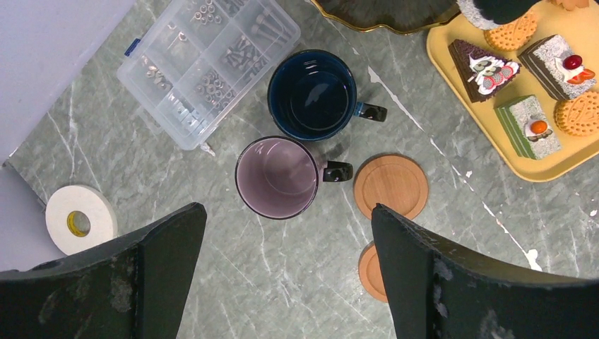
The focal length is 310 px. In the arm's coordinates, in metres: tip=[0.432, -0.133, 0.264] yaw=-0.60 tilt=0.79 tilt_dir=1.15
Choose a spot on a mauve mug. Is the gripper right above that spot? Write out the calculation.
Mauve mug: pixel (281, 171)
Spot straight below the gripper: (323, 170)
Error right in the image ≈ -0.062 m
Error up in the image ≈ -0.011 m
Image right, in the arm's axes = (cos(yaw), sin(yaw)) = (cos(-0.60), sin(-0.60)) = (0.825, -0.565)
Image up, in the arm's axes = (-sin(yaw), cos(yaw)) = (0.565, 0.825)
Move = error right · image right + error up · image up = -0.062 · (0.825, -0.565) + (-0.011) · (0.565, 0.825) = (-0.057, 0.026) m
Goal = tip + move = (0.432, -0.133) + (-0.057, 0.026) = (0.375, -0.107) m
Distance to move = √((-0.057)² + 0.026²) = 0.063 m
Lined up (within 0.02 m)? 0.063 ≥ 0.02, so no
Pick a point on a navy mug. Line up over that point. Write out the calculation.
Navy mug: pixel (315, 104)
Spot straight below the gripper: (323, 170)
Error right in the image ≈ -0.019 m
Error up in the image ≈ 0.075 m
Image right, in the arm's axes = (cos(yaw), sin(yaw)) = (cos(-0.60), sin(-0.60)) = (0.825, -0.565)
Image up, in the arm's axes = (-sin(yaw), cos(yaw)) = (0.565, 0.825)
Move = error right · image right + error up · image up = -0.019 · (0.825, -0.565) + 0.075 · (0.565, 0.825) = (0.027, 0.073) m
Goal = tip + move = (0.432, -0.133) + (0.027, 0.073) = (0.459, -0.060) m
Distance to move = √(0.027² + 0.073²) = 0.078 m
Lined up before moving (within 0.02 m)? 0.078 ≥ 0.02, so no
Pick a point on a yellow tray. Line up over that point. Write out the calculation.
Yellow tray: pixel (575, 24)
Spot straight below the gripper: (323, 170)
Error right in the image ≈ 0.257 m
Error up in the image ≈ 0.156 m
Image right, in the arm's axes = (cos(yaw), sin(yaw)) = (cos(-0.60), sin(-0.60)) = (0.825, -0.565)
Image up, in the arm's axes = (-sin(yaw), cos(yaw)) = (0.565, 0.825)
Move = error right · image right + error up · image up = 0.257 · (0.825, -0.565) + 0.156 · (0.565, 0.825) = (0.300, -0.017) m
Goal = tip + move = (0.432, -0.133) + (0.300, -0.017) = (0.732, -0.150) m
Distance to move = √(0.300² + (-0.017)²) = 0.300 m
Lined up before moving (within 0.02 m)? 0.300 ≥ 0.02, so no
